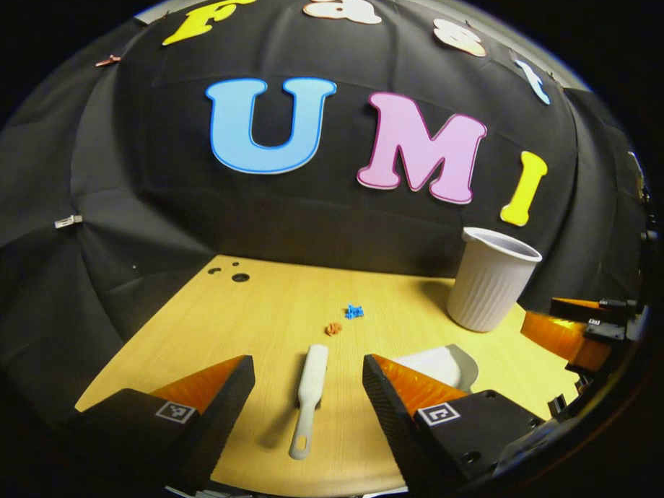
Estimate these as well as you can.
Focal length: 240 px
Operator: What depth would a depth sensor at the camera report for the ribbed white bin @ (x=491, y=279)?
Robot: 411 millimetres
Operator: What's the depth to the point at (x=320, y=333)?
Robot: 467 millimetres
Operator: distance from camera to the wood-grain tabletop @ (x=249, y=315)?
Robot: 489 millimetres
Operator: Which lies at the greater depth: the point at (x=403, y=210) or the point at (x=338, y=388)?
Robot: The point at (x=403, y=210)
